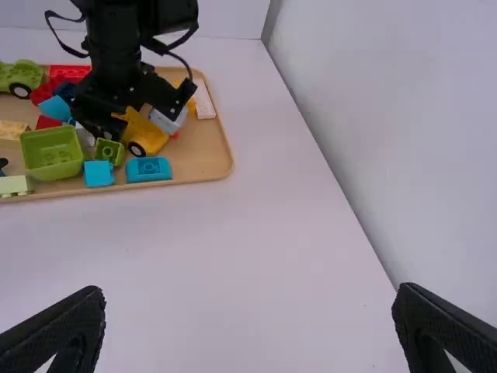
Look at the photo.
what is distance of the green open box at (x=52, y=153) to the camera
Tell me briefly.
Somewhere near 40.7 cm.
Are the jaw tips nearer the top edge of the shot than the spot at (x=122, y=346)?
Yes.
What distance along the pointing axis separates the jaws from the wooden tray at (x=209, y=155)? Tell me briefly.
Estimated 40.1 cm.
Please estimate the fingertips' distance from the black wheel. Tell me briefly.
About 40.1 cm.
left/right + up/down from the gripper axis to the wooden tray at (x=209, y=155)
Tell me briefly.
It's 6.8 cm left and 9.3 cm down.
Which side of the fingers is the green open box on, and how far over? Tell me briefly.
From here, 26.8 cm left.
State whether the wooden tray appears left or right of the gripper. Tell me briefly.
Looks like left.
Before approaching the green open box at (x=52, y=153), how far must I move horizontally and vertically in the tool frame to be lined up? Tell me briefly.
It's 26.8 cm left and 6.1 cm down.
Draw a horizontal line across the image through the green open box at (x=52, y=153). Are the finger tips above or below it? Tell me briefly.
The finger tips appear below the green open box at (x=52, y=153) in the image.
